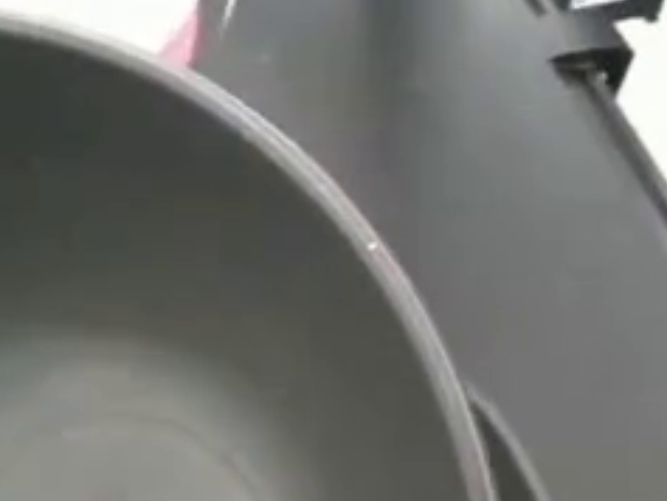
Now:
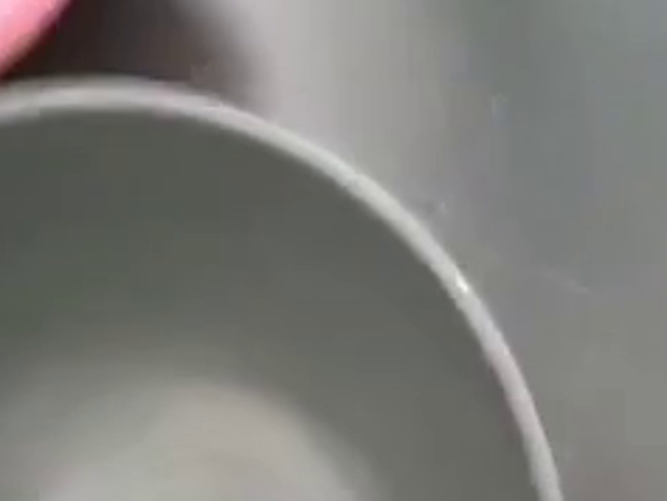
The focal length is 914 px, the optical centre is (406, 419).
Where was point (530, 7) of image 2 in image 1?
[459, 181]
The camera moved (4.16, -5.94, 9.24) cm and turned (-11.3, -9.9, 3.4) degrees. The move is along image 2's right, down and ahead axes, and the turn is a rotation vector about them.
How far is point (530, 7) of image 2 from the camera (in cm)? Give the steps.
In image 1: (459, 181)
Lens distortion: small
Corrected for the turn = (459, 181) rotated by (11.3, 9.9, -3.4) degrees = (610, -42)
Shift in x = 610 - 530 = 80 px
Pixels from centre = 610 - 406 = 204 px
Depth = (focal length * move right - pixels from centre * move ahead) / shift = (914 * 4.16 - 204 * 9.24) / 80 = (3802.24 - 1884.96) / 80 = 1917.28 / 80 = 24.0 cm
